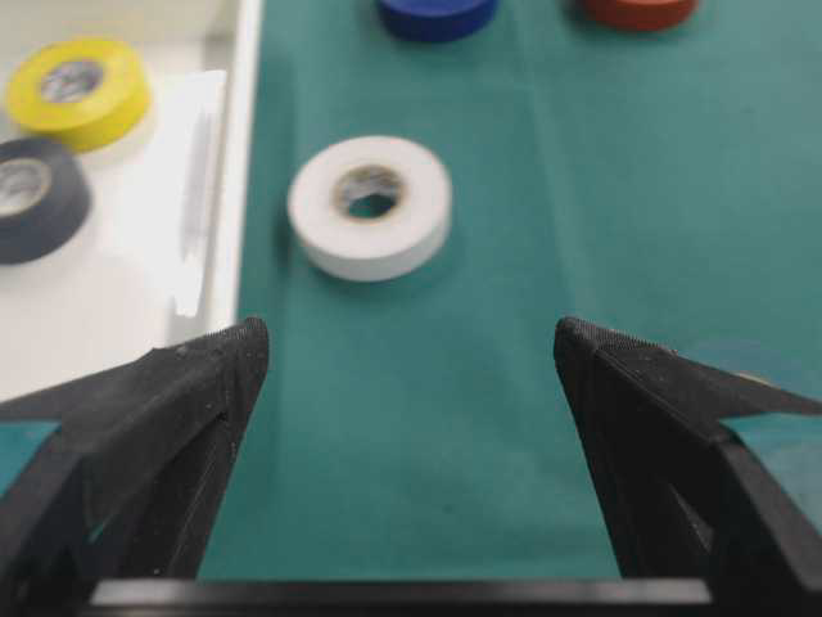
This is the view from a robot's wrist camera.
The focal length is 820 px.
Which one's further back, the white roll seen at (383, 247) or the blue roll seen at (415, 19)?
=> The blue roll
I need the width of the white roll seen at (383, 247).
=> 7.7 cm
